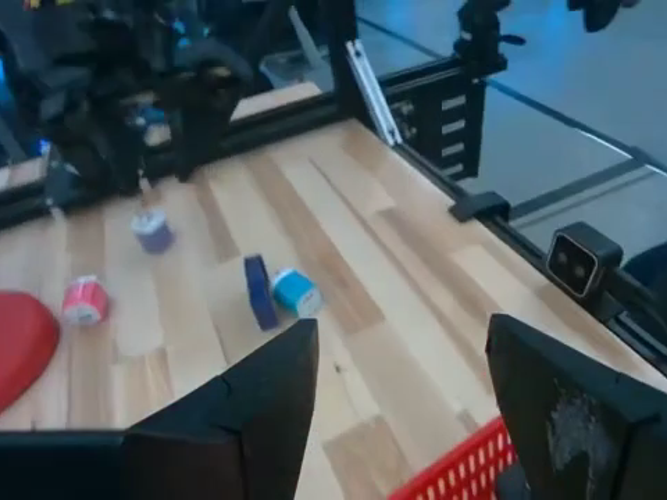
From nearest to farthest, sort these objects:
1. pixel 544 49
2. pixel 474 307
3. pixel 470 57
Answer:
1. pixel 474 307
2. pixel 470 57
3. pixel 544 49

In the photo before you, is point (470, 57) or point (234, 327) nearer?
point (234, 327)

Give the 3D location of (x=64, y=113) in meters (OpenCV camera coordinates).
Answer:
(-0.222, -0.113, 0.389)

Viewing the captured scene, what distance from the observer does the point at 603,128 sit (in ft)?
7.069

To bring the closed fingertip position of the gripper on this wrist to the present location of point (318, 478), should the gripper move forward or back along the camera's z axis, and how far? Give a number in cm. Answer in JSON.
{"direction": "forward", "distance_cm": 17.9}

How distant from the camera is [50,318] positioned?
42.9 centimetres

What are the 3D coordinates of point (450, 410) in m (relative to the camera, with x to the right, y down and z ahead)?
(0.082, 0.112, 0.306)

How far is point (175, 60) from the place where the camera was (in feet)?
1.141

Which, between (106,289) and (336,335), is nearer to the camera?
(336,335)

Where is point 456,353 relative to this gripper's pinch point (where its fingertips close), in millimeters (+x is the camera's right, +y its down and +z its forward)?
(76, 60, 231)

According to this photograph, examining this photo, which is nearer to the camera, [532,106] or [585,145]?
[585,145]

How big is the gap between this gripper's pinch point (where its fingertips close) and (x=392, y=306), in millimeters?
282

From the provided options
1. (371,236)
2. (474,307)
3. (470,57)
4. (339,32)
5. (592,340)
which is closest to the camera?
(592,340)

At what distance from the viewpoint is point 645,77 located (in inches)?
98.70

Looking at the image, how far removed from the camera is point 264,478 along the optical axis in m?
0.067

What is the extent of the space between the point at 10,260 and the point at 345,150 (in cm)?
41.6

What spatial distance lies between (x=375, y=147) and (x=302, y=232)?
0.190 metres

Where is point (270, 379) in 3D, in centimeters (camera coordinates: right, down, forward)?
(-1.0, 2.1, 7.3)

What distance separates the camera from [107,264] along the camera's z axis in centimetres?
49.8

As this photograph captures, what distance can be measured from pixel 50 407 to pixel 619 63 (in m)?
3.343

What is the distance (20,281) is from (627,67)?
10.660 feet

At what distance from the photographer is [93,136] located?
0.394 m

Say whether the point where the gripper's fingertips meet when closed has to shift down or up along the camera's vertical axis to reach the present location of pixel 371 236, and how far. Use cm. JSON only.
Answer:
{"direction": "up", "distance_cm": 3.4}

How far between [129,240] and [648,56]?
11.031ft

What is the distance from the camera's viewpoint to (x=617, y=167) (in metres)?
1.902

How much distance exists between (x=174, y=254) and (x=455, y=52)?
574 millimetres

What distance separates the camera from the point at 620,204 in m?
1.713
